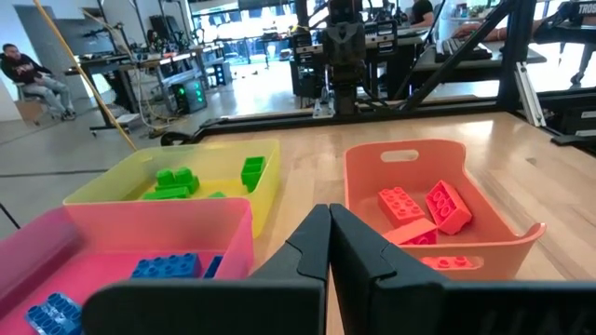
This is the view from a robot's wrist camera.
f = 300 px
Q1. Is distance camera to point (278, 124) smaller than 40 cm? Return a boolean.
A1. False

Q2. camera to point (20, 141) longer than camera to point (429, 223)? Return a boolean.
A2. True

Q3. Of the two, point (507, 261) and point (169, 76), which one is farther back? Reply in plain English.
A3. Point (169, 76) is the more distant one.

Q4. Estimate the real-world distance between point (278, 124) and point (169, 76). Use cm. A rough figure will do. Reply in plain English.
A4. 505 cm

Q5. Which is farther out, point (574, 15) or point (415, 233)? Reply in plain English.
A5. Looks like point (574, 15).

